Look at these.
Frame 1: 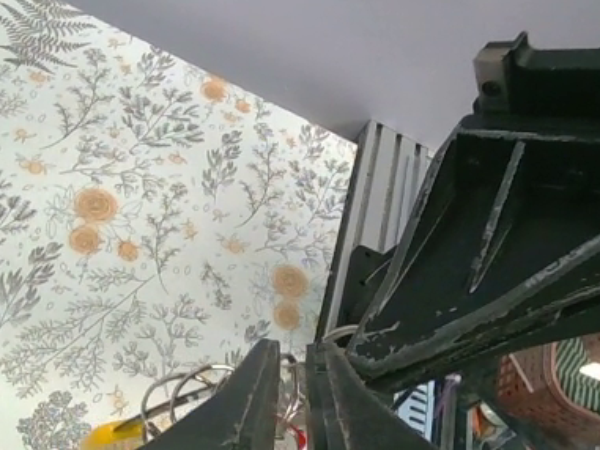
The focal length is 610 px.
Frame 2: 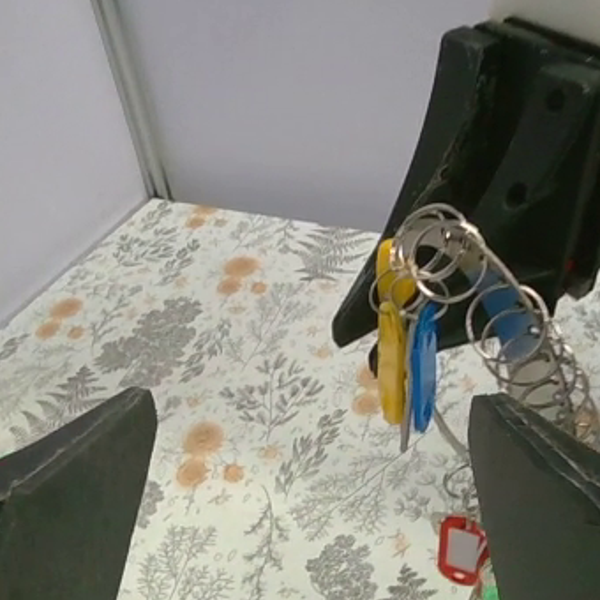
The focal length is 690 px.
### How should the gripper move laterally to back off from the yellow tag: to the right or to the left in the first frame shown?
right

